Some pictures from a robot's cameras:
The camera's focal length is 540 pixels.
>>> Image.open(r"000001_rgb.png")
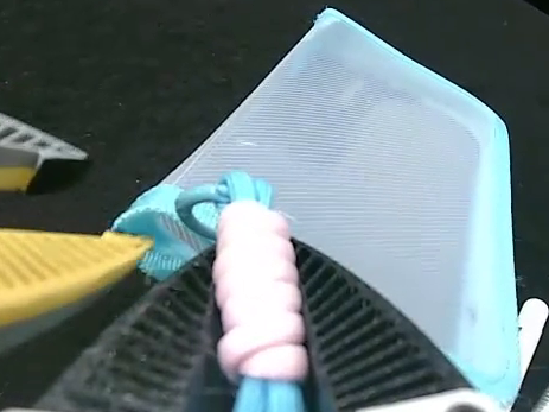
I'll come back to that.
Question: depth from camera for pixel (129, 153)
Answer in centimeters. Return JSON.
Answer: {"answer_cm": 27.0}

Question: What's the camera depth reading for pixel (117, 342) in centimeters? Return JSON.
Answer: {"answer_cm": 9.5}

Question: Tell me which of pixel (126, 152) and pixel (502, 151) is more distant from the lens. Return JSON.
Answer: {"answer": "pixel (502, 151)"}

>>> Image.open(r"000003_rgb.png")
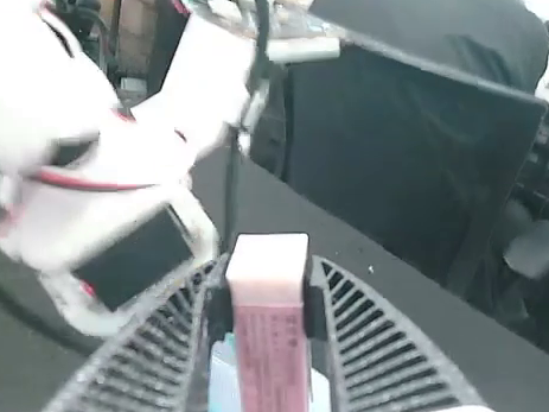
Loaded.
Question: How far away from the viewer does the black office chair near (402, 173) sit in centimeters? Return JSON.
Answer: {"answer_cm": 77.3}

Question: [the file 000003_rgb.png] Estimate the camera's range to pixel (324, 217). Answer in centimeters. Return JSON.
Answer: {"answer_cm": 58.3}

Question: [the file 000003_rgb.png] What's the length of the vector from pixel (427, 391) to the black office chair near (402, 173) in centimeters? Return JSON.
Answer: {"answer_cm": 70.8}

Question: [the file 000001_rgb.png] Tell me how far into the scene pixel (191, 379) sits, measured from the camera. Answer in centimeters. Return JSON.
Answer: {"answer_cm": 8.7}

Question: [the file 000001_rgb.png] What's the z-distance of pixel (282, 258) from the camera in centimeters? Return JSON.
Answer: {"answer_cm": 11.6}

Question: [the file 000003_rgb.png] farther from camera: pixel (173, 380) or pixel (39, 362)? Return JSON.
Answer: {"answer": "pixel (39, 362)"}

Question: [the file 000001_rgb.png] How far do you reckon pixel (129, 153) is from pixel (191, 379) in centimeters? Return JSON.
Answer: {"answer_cm": 19.9}

